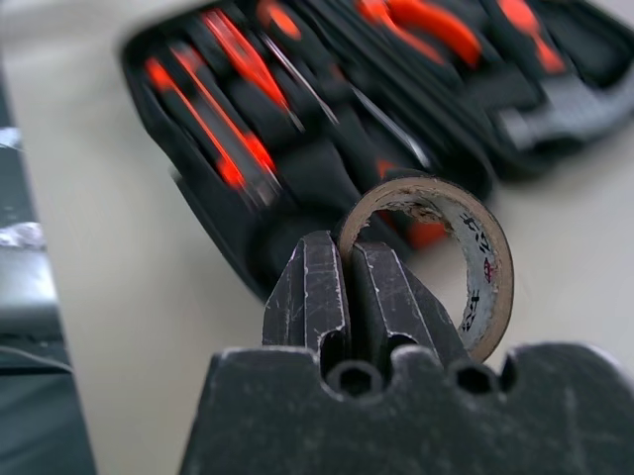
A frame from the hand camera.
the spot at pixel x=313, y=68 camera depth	0.259 metres
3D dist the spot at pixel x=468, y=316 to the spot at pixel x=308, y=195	0.121 metres
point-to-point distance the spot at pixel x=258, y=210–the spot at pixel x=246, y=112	0.074 metres
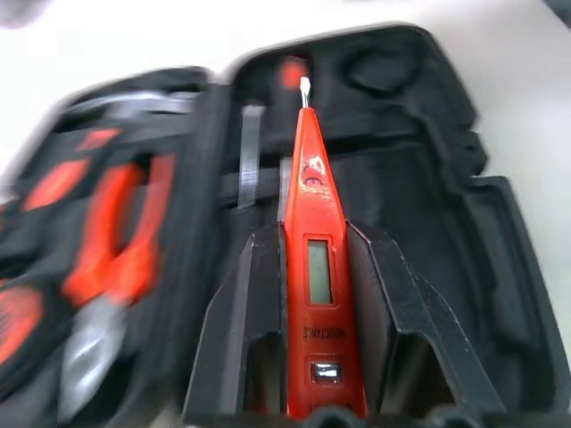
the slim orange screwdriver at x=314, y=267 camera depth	0.081 metres
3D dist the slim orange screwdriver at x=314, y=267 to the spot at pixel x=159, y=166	0.163 metres
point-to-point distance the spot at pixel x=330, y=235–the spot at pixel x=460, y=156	0.114 metres
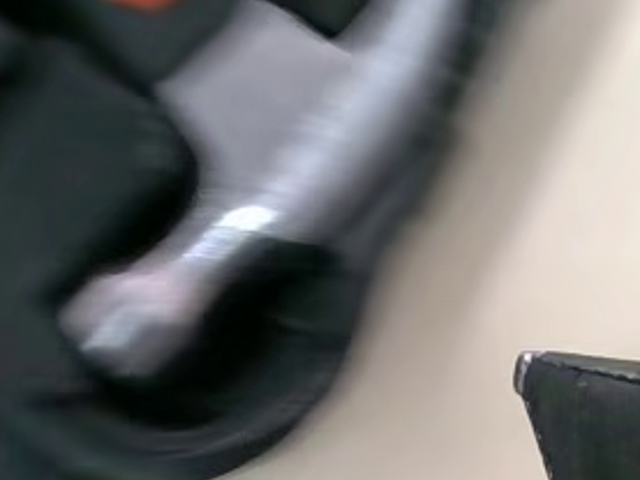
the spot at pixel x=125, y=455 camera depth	0.142 metres
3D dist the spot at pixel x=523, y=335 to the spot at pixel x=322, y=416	0.035 metres
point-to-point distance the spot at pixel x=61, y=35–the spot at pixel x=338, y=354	0.073 metres
